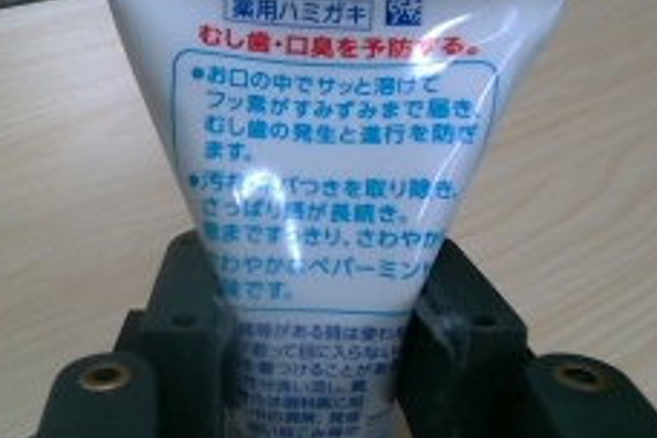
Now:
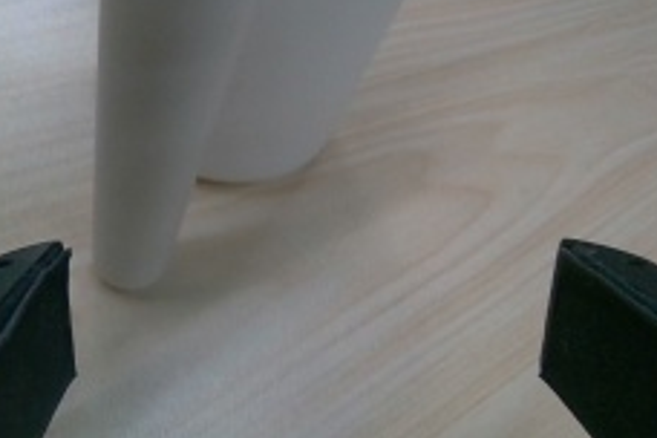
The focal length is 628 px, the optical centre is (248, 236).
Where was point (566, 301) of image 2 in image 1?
on the gripper
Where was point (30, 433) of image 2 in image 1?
on the gripper
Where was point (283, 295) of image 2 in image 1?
out of view
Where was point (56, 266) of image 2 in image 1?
on the gripper
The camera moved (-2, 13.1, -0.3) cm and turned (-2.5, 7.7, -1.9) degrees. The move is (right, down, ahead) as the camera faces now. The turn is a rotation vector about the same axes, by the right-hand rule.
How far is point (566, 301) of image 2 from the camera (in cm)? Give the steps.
In image 1: it moves with the camera, so can't triangulate
Estimated depth ≈ 9.0 cm
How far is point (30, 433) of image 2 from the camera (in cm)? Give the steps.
In image 1: it moves with the camera, so can't triangulate
Estimated depth ≈ 8.1 cm
